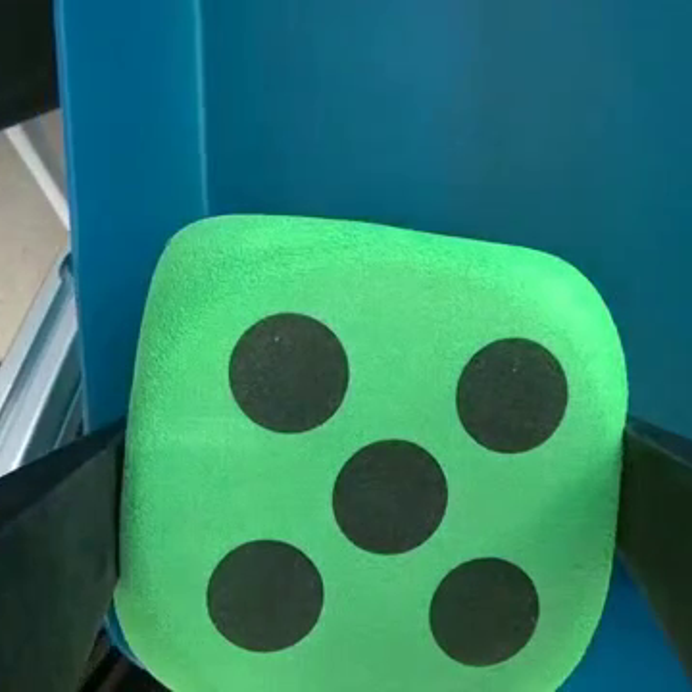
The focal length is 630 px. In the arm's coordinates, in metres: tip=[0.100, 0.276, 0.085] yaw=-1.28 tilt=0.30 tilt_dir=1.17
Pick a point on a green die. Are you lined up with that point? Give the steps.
Green die: pixel (370, 500)
Where the gripper would land: (382, 449)
Gap right in the picture ≈ 0.001 m
Gap up in the picture ≈ -0.001 m
Picture right, in the arm's axes = (cos(yaw), sin(yaw)) = (cos(-1.28), sin(-1.28)) = (0.287, -0.958)
Picture up, in the arm's axes = (-sin(yaw), cos(yaw)) = (0.958, 0.287)
Move = gap right × picture right + gap up × picture up = 0.001 × (0.287, -0.958) + (-0.001) × (0.958, 0.287) = (-0.001, -0.001) m
Target = tip + move = (0.100, 0.276) + (-0.001, -0.001) = (0.099, 0.275) m
Length of the move = √((-0.001)² + (-0.001)²) = 0.001 m
Lined up (within 0.02 m)? 0.001 < 0.02, so yes
